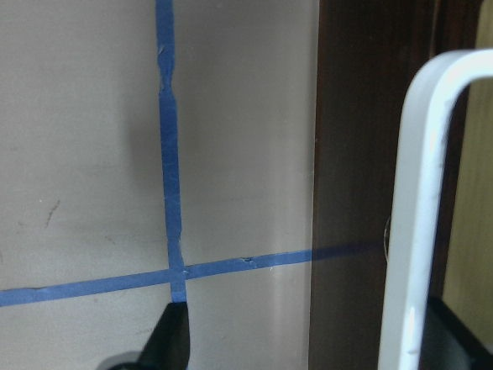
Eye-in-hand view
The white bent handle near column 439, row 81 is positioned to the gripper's right.
